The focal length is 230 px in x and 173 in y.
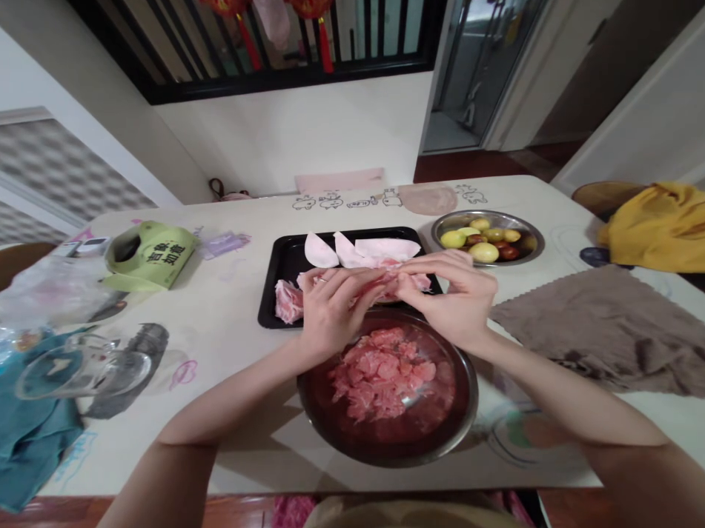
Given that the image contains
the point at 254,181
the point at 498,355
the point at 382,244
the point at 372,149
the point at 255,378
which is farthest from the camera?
the point at 254,181

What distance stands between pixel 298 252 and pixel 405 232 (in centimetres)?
24.7

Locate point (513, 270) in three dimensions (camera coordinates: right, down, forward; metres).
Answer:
(0.318, 0.017, 0.476)

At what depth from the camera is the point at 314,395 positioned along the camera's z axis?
302 millimetres

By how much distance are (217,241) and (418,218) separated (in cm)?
51.0

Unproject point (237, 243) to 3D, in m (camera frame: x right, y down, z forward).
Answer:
(-0.286, -0.069, 0.568)

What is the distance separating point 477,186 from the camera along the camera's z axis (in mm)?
692

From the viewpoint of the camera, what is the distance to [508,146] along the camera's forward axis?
89.03 inches

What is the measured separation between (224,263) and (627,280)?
0.818 meters

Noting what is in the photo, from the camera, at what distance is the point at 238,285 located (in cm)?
48.7

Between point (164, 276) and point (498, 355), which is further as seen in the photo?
point (164, 276)

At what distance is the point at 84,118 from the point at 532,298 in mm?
1222

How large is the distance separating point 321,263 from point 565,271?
18.87 inches

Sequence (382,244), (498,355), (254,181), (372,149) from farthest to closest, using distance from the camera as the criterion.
(254,181)
(372,149)
(382,244)
(498,355)

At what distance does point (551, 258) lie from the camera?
0.489 m

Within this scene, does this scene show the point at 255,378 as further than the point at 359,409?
No

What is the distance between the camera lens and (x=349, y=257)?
19.56 inches

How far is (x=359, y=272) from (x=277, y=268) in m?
0.285

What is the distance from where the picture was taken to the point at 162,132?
89.3cm

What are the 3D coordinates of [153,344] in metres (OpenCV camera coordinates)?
(-0.372, 0.200, 0.421)

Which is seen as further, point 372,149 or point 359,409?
point 372,149

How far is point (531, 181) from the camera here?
2.272 feet

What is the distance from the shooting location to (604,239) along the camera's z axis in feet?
1.676
